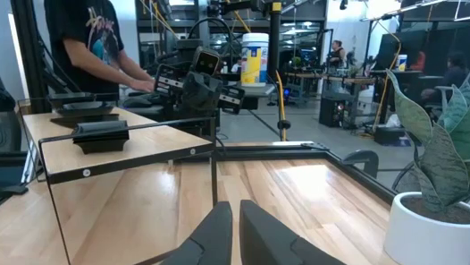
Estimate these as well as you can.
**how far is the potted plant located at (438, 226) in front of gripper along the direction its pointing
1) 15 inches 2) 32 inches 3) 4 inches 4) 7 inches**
4

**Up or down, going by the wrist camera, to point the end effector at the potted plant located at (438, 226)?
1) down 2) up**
1

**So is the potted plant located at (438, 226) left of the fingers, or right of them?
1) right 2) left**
1

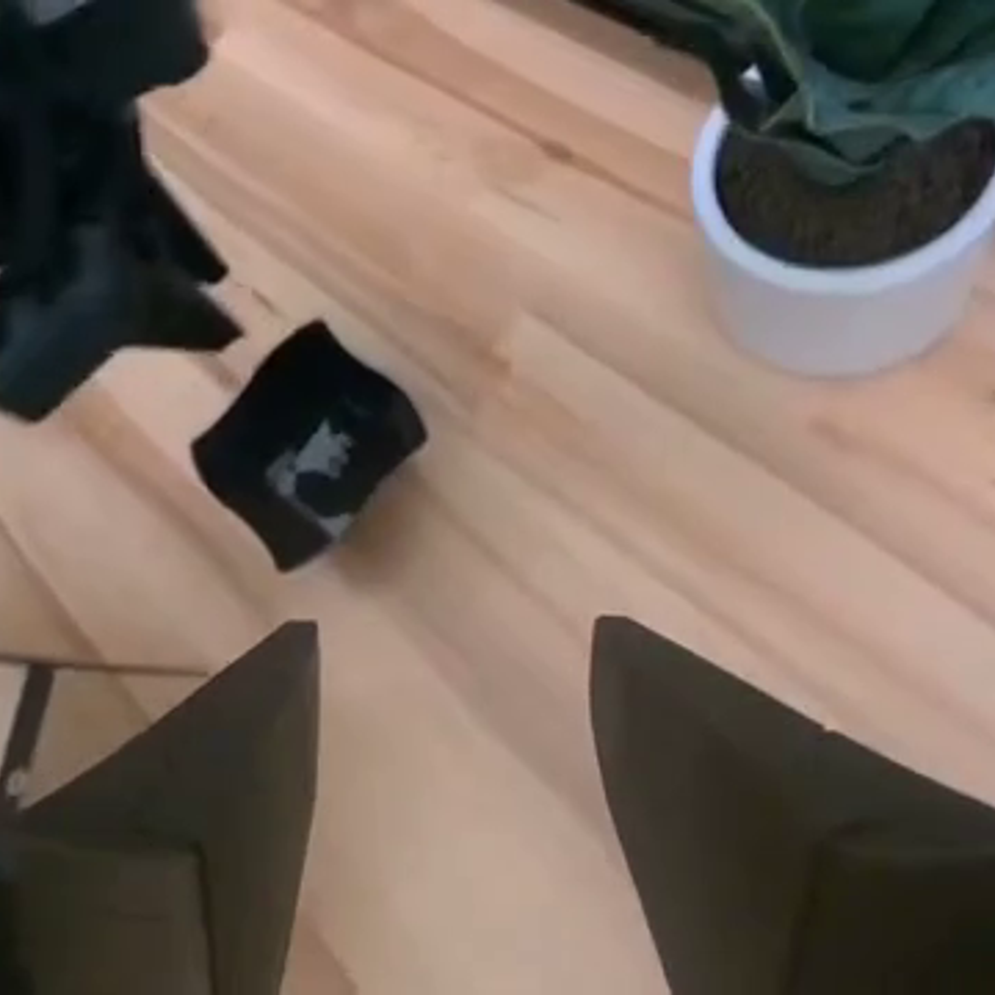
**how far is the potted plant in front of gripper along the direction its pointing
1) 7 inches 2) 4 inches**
1

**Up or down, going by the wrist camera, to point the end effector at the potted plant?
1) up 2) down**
1

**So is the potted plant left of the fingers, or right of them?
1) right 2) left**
1

